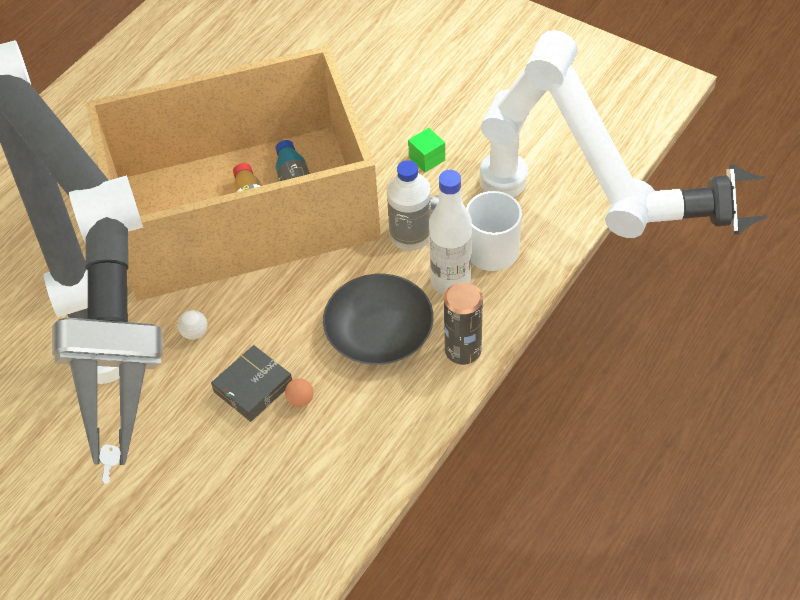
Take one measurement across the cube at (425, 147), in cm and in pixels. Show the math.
Actual size ≈ 5.7 cm
Opposite edges: (418, 134), (436, 165)
Size in pixels = √((436 − 418)² + (165 − 134)²) = 36 px
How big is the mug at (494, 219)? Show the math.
Actual size ≈ 11.8 cm
Opposite edges: (492, 191), (499, 269)
Size in pixels = √((499 − 492)² + (269 − 191)²) = 78 px
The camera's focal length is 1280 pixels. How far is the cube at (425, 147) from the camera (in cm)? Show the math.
Distance = focal length × actual size / size in pixels = 1280 × 5.7 / 36 = 202.7 cm
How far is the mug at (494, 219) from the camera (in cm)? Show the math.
Distance = focal length × actual size / size in pixels = 1280 × 11.8 / 78 = 193.6 cm
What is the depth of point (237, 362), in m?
1.804
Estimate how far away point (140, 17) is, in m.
2.274
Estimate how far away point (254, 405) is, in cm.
176.2
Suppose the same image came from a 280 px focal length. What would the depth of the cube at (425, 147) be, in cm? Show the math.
Distance = focal length × actual size / size in pixels = 280 × 5.7 / 36 = 44.3 cm
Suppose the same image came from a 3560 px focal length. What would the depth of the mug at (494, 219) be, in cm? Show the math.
Distance = focal length × actual size / size in pixels = 3560 × 11.8 / 78 = 538.6 cm
